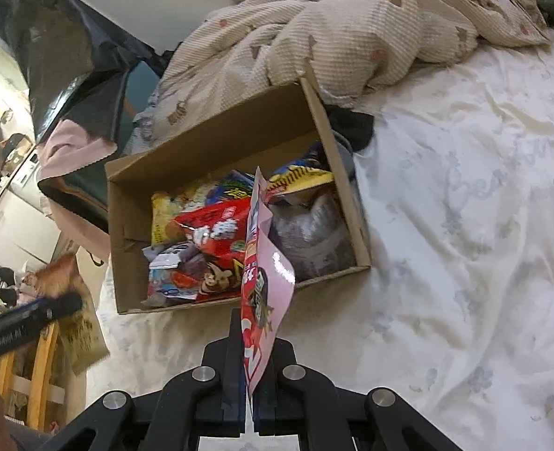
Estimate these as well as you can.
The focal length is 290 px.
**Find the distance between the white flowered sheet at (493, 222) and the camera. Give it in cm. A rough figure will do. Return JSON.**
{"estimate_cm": 22}

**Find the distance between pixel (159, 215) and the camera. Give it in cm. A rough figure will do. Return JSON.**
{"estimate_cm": 33}

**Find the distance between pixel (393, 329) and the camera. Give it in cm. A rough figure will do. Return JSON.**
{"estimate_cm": 23}

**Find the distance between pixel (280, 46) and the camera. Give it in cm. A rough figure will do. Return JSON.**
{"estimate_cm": 44}

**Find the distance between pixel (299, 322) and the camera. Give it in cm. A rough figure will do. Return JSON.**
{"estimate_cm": 28}

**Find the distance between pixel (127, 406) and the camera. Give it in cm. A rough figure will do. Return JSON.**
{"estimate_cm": 6}

